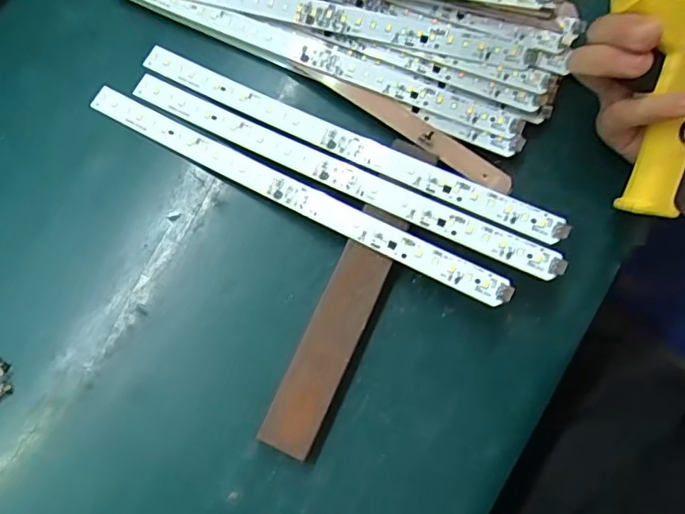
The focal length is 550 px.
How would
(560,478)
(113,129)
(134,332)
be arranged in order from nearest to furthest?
(134,332) < (113,129) < (560,478)

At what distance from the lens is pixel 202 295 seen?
323mm

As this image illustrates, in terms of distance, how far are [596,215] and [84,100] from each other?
34.0 centimetres

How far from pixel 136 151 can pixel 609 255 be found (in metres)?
0.308

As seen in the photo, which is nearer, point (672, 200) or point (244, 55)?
point (672, 200)

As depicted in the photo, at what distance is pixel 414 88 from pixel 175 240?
0.595ft

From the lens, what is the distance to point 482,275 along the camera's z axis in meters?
0.312

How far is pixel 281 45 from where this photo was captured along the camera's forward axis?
366 mm

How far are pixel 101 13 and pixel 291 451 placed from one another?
318mm

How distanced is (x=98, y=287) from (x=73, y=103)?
130 mm

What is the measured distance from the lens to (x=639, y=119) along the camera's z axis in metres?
0.320

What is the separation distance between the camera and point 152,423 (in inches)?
11.88

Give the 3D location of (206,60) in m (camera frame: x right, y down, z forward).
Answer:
(-0.093, -0.133, 0.363)

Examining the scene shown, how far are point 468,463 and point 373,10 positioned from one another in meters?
0.291

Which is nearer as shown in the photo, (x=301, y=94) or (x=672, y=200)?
(x=672, y=200)

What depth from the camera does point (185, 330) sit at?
0.317m

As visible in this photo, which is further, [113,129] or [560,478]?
[560,478]

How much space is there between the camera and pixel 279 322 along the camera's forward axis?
1.061 feet

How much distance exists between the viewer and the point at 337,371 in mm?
302

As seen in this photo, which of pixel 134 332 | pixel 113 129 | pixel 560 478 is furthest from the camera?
pixel 560 478

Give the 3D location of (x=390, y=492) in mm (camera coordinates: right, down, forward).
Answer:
(26, 129, 303)

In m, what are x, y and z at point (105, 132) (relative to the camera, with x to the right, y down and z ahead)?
(-0.156, -0.082, 0.348)

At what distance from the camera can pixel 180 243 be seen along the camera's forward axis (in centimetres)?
33.2
